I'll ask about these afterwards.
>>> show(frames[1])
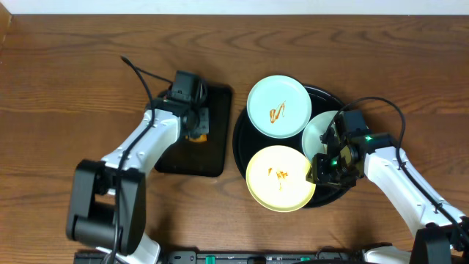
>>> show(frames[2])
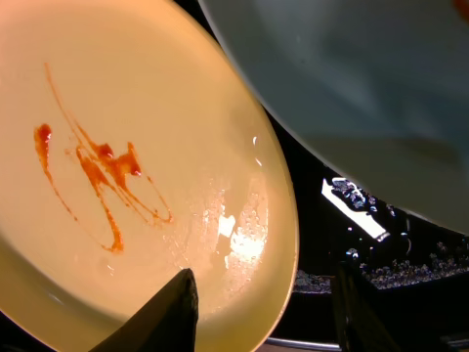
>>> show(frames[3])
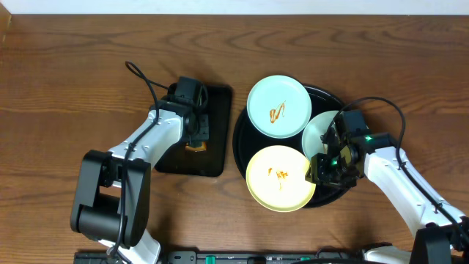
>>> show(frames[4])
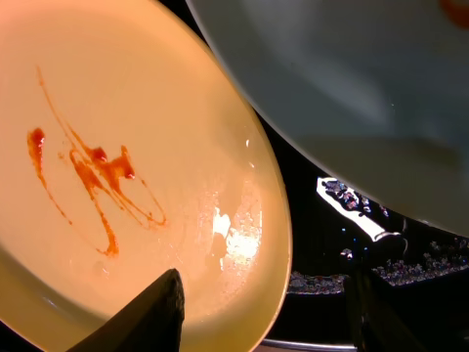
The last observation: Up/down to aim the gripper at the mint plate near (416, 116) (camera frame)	up
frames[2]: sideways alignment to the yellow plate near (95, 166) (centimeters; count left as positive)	7.2
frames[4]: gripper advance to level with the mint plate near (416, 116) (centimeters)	2.0
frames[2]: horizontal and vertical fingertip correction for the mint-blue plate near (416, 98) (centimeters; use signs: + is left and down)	-4.7, -5.3
